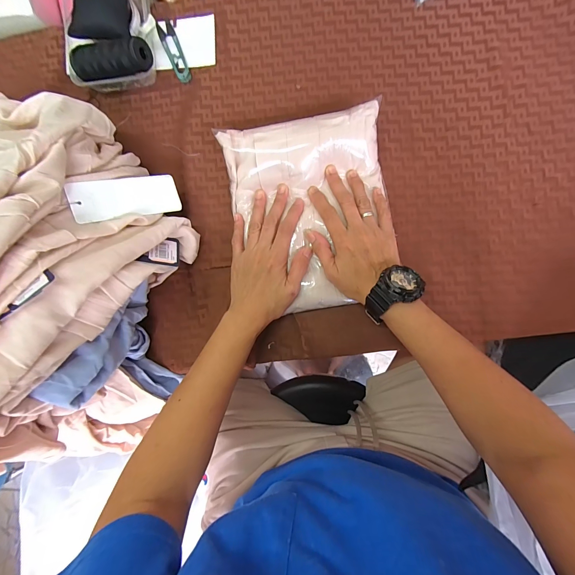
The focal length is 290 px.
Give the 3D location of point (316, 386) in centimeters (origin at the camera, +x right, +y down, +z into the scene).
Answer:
(5.8, 20.0, 58.8)

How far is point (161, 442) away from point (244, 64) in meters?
0.505

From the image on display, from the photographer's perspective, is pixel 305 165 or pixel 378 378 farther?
pixel 378 378

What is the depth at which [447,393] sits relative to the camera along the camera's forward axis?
1.013ft

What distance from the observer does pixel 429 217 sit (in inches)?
15.78

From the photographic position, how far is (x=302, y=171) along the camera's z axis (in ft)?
1.242

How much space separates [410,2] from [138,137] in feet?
1.426

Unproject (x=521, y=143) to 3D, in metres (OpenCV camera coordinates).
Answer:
(0.316, -0.194, 0.393)

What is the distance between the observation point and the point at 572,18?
1.284ft

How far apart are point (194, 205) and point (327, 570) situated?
0.421 meters

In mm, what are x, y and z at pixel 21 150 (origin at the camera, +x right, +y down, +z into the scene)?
(-261, -134, 285)

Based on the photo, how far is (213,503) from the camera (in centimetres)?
42.8

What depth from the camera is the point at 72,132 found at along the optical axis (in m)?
0.325

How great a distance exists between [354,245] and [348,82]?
24.6 cm

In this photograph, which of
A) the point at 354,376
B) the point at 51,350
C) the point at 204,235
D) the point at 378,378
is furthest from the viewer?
the point at 354,376

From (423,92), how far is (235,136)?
26.9cm

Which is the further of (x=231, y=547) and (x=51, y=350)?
(x=51, y=350)

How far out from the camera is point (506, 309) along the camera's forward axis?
0.386 m

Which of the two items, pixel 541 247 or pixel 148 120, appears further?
pixel 148 120

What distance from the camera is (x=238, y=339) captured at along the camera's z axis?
1.143ft

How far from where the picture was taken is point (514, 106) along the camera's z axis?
394mm

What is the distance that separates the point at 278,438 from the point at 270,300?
0.261m

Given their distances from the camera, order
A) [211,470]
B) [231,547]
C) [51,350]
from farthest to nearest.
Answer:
[211,470], [51,350], [231,547]
